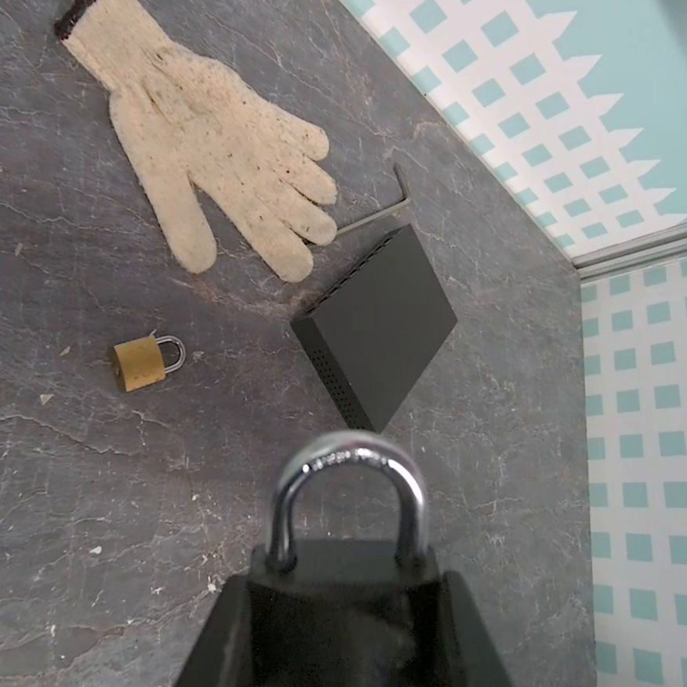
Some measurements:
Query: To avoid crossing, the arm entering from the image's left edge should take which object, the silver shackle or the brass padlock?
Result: the brass padlock
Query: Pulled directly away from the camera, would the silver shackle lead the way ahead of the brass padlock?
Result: no
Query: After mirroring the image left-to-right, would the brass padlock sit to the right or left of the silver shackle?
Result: right
